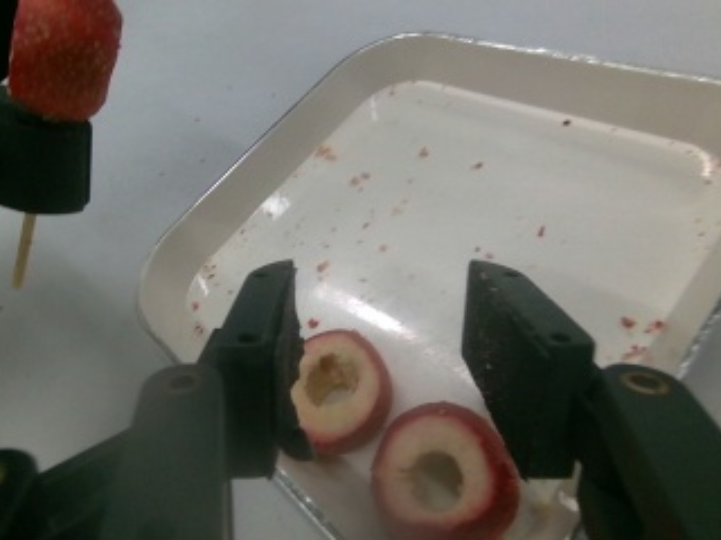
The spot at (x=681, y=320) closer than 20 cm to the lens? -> Yes.
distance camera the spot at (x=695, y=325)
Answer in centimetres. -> Roughly 10.5 cm.
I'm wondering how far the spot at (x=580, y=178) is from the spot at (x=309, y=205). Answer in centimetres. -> Roughly 9.0 cm.
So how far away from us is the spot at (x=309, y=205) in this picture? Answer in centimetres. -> Roughly 18.0 cm.
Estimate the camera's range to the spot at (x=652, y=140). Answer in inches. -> Roughly 5.9 in.
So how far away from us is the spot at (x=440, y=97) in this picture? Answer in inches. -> Roughly 7.5 in.
